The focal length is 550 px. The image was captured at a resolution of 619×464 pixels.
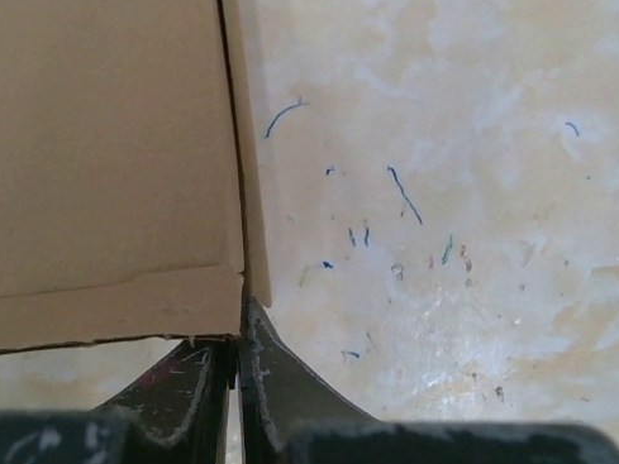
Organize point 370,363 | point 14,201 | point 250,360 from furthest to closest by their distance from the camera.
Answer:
point 370,363 > point 14,201 > point 250,360

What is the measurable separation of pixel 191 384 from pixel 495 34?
0.185 metres

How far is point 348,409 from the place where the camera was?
0.263 ft

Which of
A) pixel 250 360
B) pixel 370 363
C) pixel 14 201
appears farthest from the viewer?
pixel 370 363

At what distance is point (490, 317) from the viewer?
20.6 centimetres

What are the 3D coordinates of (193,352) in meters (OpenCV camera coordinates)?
(-0.022, 0.023, 0.101)

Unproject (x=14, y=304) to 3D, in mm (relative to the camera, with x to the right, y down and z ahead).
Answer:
(-91, 22, 160)

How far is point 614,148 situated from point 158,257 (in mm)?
169

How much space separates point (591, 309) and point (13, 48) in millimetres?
227

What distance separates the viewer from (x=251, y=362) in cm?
9.7

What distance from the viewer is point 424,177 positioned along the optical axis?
21.0cm

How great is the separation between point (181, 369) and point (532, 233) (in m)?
0.158

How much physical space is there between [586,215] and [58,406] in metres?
0.209

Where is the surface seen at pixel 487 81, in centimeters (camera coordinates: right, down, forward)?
(6.6, -5.6, 21.3)

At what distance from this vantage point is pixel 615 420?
0.672 ft

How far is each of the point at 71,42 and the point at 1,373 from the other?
128 millimetres

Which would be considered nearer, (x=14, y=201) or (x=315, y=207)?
(x=14, y=201)

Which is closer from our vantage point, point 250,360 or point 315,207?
point 250,360

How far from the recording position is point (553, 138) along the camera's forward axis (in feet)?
0.695

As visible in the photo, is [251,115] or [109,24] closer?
[109,24]

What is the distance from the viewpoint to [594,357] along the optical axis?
20.6 cm

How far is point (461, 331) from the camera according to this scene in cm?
20.6

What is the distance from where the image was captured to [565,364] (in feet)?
0.676
